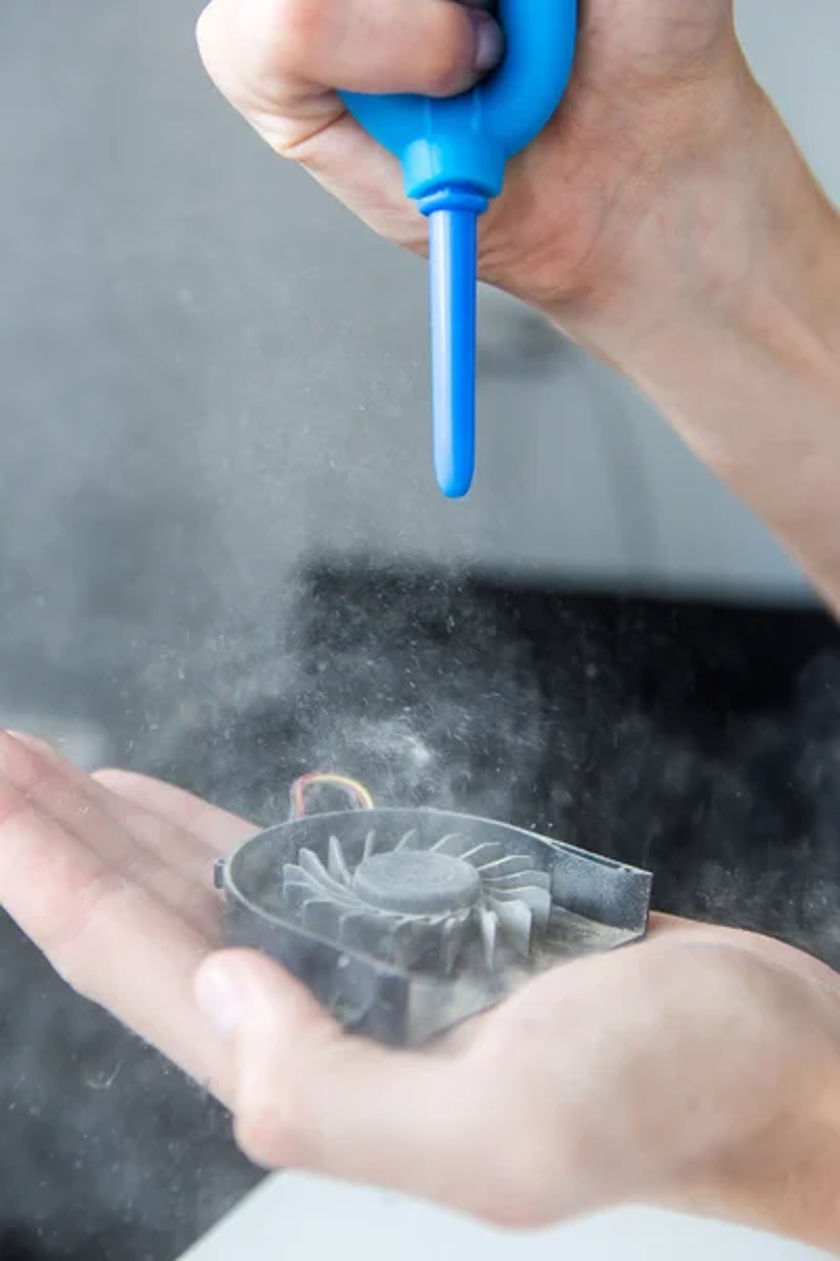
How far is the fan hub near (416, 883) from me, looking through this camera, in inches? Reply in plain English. The fan hub near (416, 883) sits 12.7 inches from the camera.
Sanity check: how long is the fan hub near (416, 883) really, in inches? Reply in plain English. From one end to the other, the fan hub near (416, 883) is roughly 0.8 inches.
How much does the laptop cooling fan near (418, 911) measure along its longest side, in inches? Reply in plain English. The real-world length of the laptop cooling fan near (418, 911) comes to approximately 2.7 inches.
